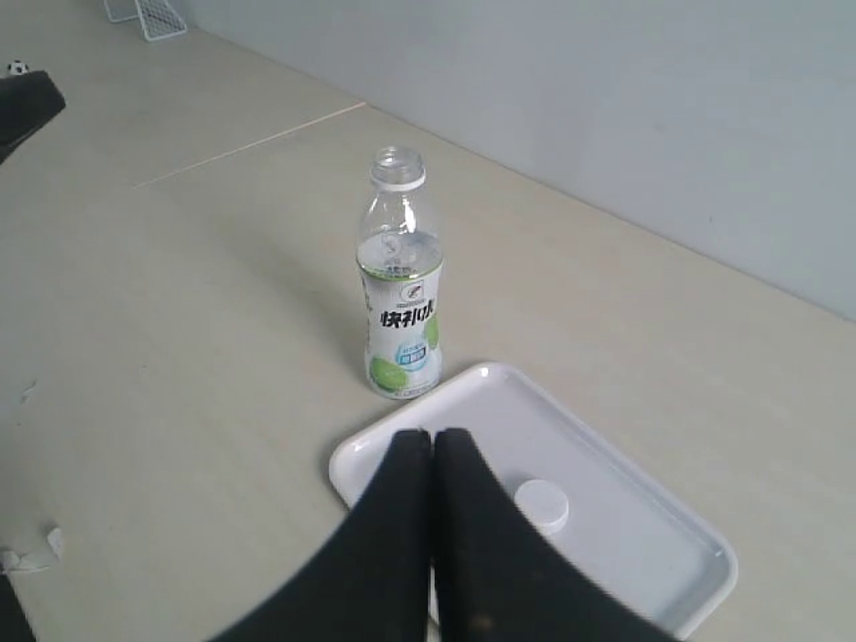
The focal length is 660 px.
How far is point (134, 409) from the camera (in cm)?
57.3
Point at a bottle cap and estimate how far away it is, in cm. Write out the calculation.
Pixel: (543, 504)
Endpoints: (523, 482), (564, 524)
Span in pixels = √((564 - 523)² + (524 - 482)²) = 59 px
True span ≈ 4.1 cm
Distance = focal length × true span / span in pixels = 660 × 4.1 / 59 = 45.9 cm
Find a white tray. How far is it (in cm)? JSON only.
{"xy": [657, 549], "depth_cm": 46.1}
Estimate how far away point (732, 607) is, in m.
0.43
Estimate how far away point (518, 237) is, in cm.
75.2
